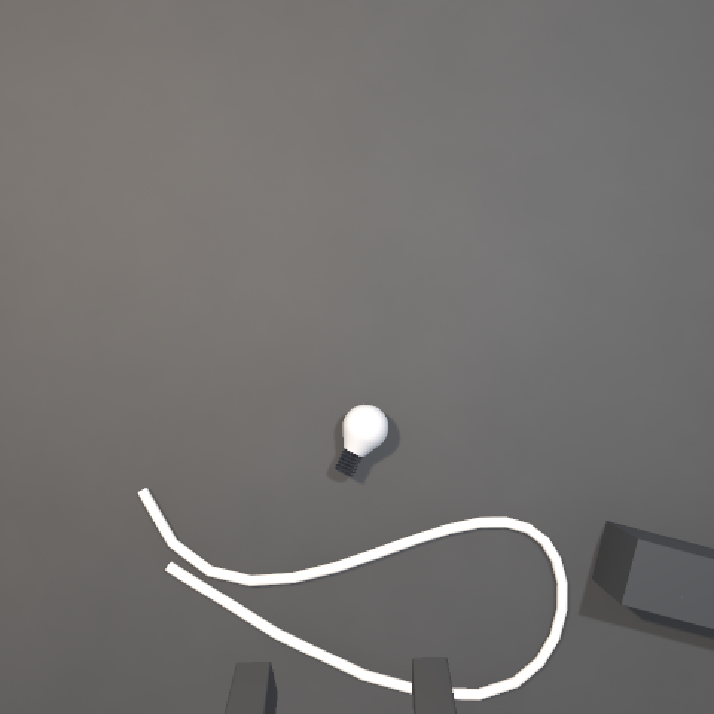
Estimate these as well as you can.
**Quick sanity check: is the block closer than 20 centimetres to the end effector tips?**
no

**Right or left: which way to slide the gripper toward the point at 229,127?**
left

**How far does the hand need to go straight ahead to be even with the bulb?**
roughly 24.5 centimetres

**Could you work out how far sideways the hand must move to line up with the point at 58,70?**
19.6 centimetres to the left

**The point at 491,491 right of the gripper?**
yes

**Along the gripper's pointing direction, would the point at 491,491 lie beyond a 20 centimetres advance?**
yes

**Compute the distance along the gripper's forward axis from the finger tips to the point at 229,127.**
roughly 38.2 centimetres

